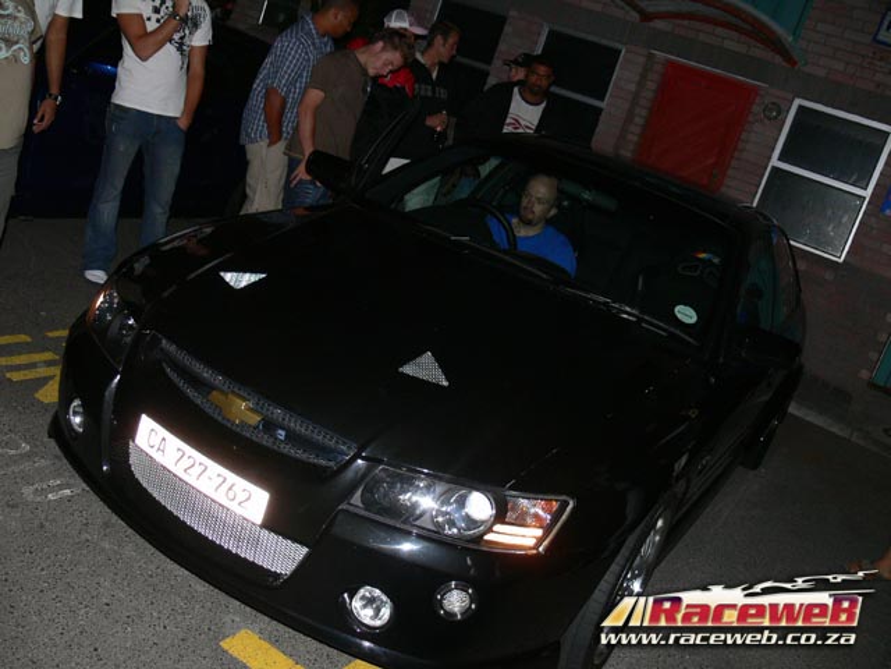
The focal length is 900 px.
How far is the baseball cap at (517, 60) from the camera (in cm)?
630.0
